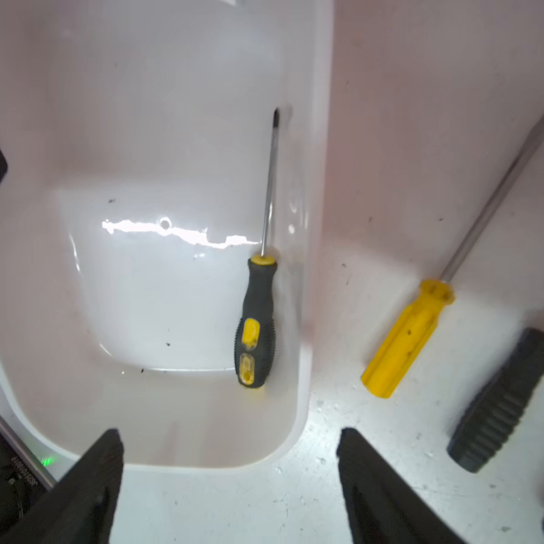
Query: Suppose the black handle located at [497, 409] was the goal and the gripper had been traveling to the left as the camera sees it. Has it overshot or stopped short?
[A] stopped short
[B] overshot
Result: [B]
Query: Pick false or true: in the wrist camera view, the gripper is to the right of the black handle.
[A] true
[B] false
Result: [B]
Query: Once the picture is given a quarter turn to the left, is the black-and-yellow screwdriver located at [255, 333] positioned higher or lower than the yellow-handled screwdriver located at [412, 329]?
[A] lower
[B] higher
Result: [A]
Query: Name the side of the yellow-handled screwdriver located at [412, 329] where the black-and-yellow screwdriver located at [255, 333] is, right or left.
[A] left
[B] right
Result: [A]
